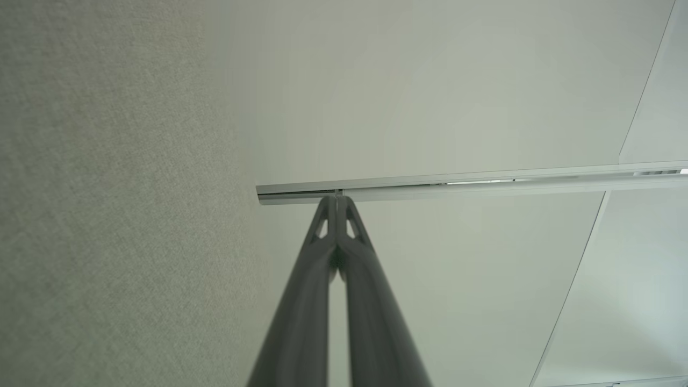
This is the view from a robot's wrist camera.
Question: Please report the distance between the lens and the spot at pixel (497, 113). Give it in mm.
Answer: 641 millimetres from the camera.

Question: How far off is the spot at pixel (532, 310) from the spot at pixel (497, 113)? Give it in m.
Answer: Looks like 0.723 metres.

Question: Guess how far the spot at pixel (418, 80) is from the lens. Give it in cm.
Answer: Close to 61.8 centimetres.

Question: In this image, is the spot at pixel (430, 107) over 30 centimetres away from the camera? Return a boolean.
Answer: True

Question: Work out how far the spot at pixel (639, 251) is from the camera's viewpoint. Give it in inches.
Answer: 30.7 inches, roughly.

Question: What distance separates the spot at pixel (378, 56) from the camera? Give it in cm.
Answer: 59.9 centimetres or so.

